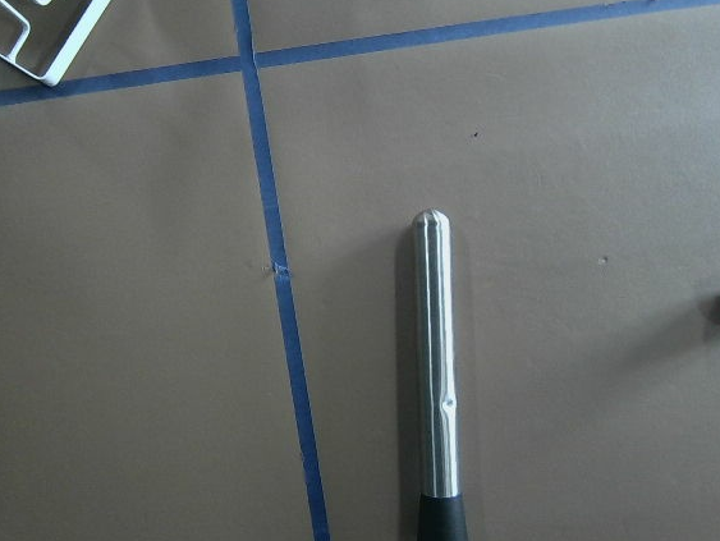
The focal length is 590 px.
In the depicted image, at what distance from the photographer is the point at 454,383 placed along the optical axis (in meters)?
0.370

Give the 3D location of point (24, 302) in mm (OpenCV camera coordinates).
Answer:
(-209, 20, 372)

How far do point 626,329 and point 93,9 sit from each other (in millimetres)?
392

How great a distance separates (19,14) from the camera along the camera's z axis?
14.29 inches

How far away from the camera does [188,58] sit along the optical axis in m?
0.378

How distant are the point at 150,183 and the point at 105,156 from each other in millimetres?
33

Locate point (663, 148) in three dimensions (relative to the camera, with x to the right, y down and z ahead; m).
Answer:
(0.197, -0.079, 0.384)

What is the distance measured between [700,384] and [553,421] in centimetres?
9.9

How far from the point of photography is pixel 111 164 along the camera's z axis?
0.375 meters

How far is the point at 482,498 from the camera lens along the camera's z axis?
378 mm

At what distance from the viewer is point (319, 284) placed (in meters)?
0.378

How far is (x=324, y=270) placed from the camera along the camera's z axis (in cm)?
37.8

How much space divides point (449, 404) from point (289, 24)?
26.0 centimetres

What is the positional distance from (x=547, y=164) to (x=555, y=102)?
1.58 inches

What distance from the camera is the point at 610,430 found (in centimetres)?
38.0

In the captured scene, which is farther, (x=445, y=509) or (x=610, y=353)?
(x=610, y=353)

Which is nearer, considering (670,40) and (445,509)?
(445,509)

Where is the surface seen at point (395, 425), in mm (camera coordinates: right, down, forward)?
(23, 98, 377)

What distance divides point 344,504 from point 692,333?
0.249m

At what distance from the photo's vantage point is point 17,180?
14.70 inches
